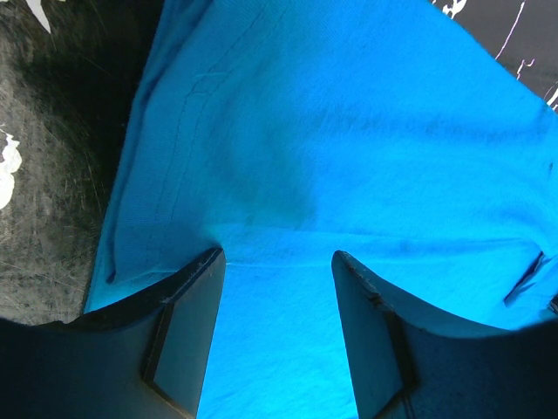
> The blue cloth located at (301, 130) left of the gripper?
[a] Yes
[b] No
[b] No
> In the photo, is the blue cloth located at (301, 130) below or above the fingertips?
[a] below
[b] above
[b] above
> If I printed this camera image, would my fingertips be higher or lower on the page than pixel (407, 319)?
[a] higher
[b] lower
[a] higher
